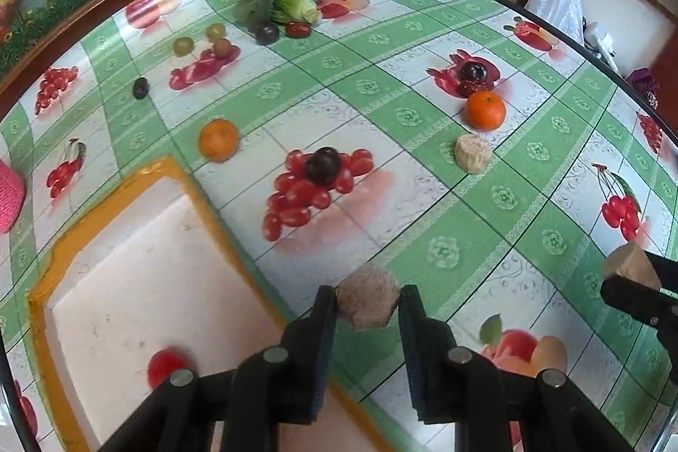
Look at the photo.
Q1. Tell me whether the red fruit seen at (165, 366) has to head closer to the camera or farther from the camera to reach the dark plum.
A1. farther

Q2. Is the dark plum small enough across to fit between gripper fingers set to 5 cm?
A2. yes

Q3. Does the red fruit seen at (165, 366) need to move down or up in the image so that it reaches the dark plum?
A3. up

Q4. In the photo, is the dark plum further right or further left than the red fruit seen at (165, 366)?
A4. right

